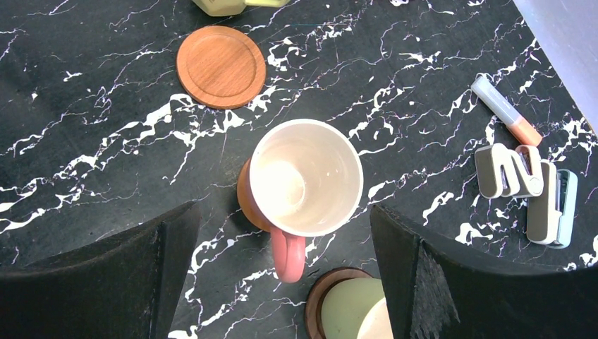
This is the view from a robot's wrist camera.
- What's the distance from my viewpoint to the marker at (524,132) in inches? Number only.
= 15.6
- Does the marker at (524,132) lie on the left-hand or right-hand side of the gripper?
= right
- If the hand keeps moving straight where it points, how far until the fingertips are level with the pink cup at (300,186) in inches? Number only.
= 4.1
